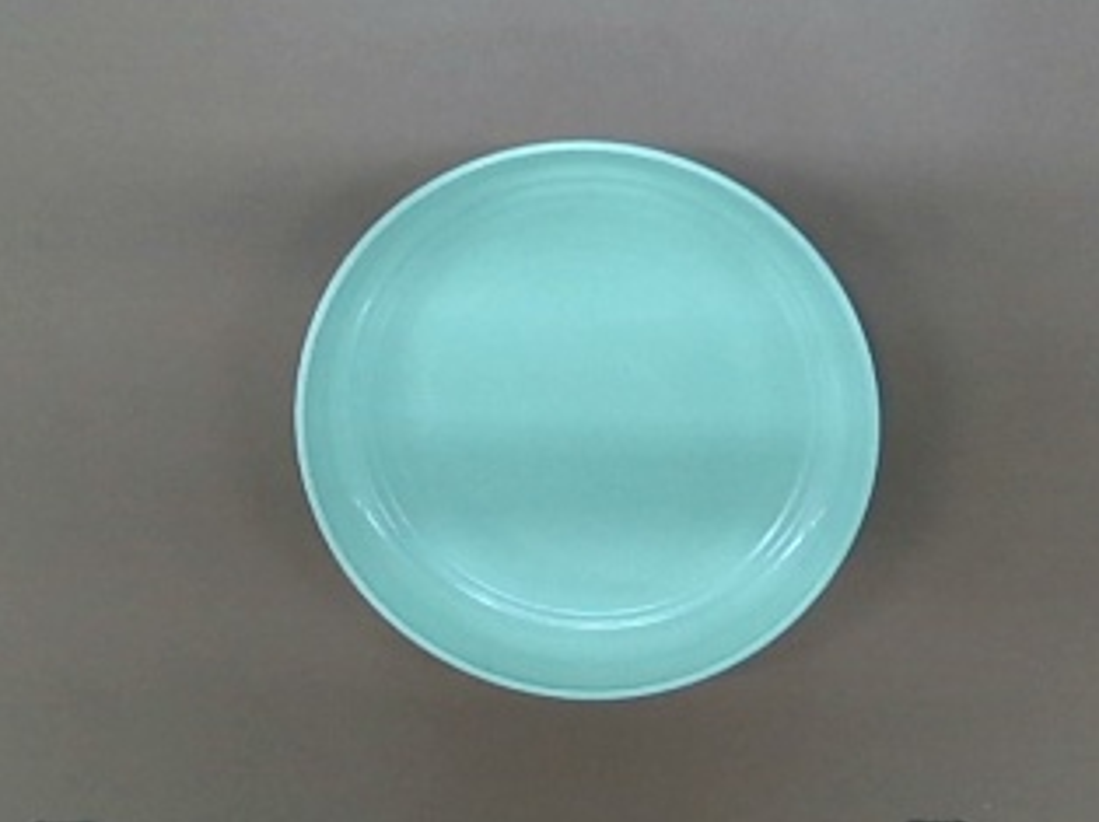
<question>Is the green plate small enough across to fit a 10 cm opening? (Y/N)</question>
<answer>N</answer>
<question>Depth of the green plate from the viewer? Report lengths in centimetres.</question>
<answer>47.8 cm.</answer>
